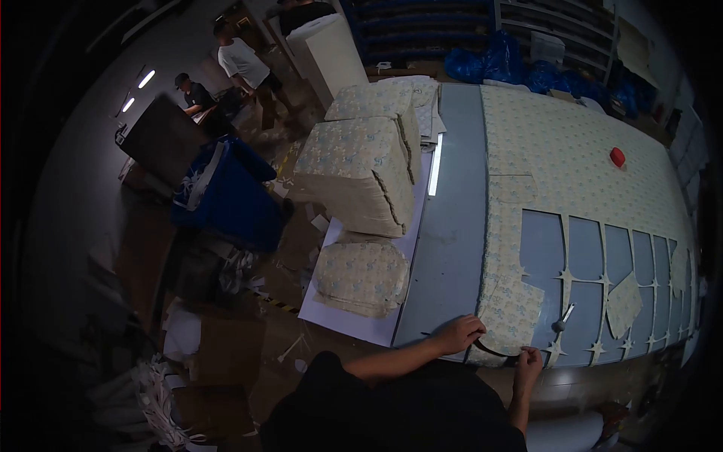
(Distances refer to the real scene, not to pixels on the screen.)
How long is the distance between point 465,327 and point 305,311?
482 millimetres

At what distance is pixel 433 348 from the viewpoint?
0.490 metres

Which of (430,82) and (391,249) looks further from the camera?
(430,82)

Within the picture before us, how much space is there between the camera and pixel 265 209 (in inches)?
75.00

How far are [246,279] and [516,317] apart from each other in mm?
2133

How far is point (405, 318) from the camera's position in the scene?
0.600 m

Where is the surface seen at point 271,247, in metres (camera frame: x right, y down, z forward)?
(-0.791, 0.212, 1.917)

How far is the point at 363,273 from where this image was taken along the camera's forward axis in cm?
63.8

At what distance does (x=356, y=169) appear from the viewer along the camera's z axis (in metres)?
0.447

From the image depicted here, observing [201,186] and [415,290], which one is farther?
[201,186]

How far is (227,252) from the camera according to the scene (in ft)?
6.606

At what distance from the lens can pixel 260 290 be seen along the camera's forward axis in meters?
1.829

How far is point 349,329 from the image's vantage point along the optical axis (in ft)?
2.056

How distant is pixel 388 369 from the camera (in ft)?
1.463

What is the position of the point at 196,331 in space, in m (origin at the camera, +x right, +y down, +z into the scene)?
(-1.012, 0.667, 1.032)

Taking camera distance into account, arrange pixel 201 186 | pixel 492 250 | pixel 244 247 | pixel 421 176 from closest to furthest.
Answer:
pixel 492 250
pixel 421 176
pixel 201 186
pixel 244 247

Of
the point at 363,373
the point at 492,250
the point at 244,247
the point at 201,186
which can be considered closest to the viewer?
the point at 363,373

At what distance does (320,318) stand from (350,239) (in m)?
0.268

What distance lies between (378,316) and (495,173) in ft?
1.973

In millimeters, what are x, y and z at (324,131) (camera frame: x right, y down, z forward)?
(-89, -219, 523)

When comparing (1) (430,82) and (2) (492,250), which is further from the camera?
(1) (430,82)

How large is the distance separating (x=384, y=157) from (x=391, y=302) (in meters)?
0.402

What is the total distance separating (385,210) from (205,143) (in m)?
1.819
